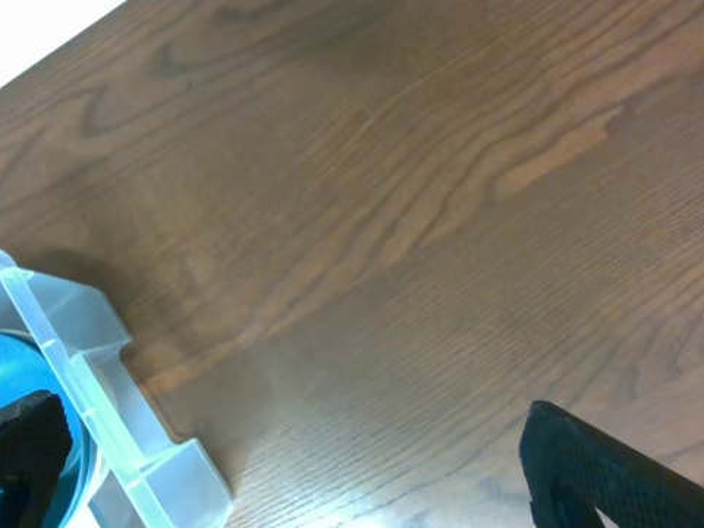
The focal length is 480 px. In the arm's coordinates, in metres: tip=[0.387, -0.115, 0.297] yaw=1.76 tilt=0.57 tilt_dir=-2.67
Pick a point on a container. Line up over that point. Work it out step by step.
Container: pixel (163, 490)
Going straight down, the gripper lands at: (354, 347)
Error right in the image ≈ -0.123 m
Error up in the image ≈ -0.091 m
Image right, in the arm's axes = (cos(yaw), sin(yaw)) = (cos(1.76), sin(1.76)) = (-0.188, 0.982)
Image up, in the arm's axes = (-sin(yaw), cos(yaw)) = (-0.982, -0.188)
Move = error right × image right + error up × image up = -0.123 × (-0.188, 0.982) + (-0.091) × (-0.982, -0.188) = (0.112, -0.104) m
New position = tip + move = (0.387, -0.115) + (0.112, -0.104) = (0.499, -0.219) m
Length of the move = √(0.112² + (-0.104)²) = 0.153 m
Already lined up (within 0.02 m)? 0.153 ≥ 0.02, so no
